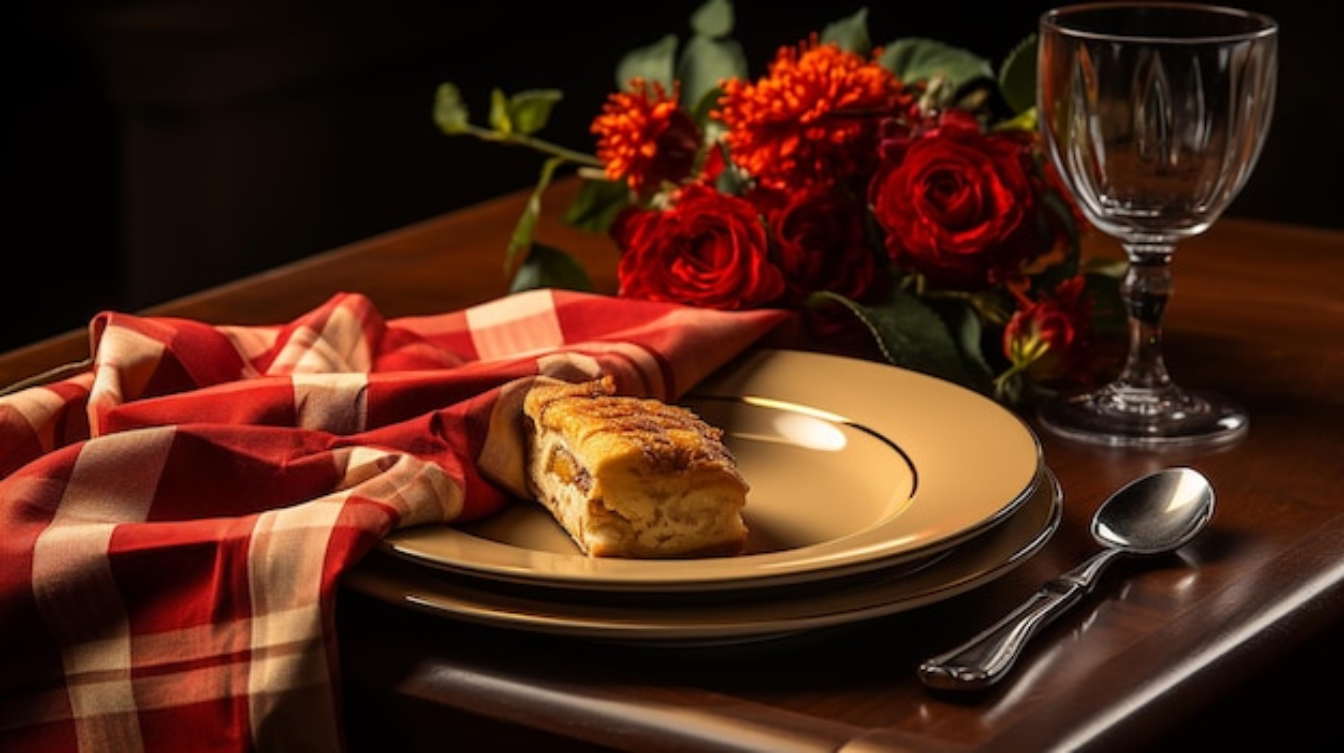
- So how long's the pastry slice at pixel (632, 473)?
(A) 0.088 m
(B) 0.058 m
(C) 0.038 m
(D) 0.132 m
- A
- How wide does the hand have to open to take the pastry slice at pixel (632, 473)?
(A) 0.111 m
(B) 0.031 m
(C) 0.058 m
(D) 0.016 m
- C
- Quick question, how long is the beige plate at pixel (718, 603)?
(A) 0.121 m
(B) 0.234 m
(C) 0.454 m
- B
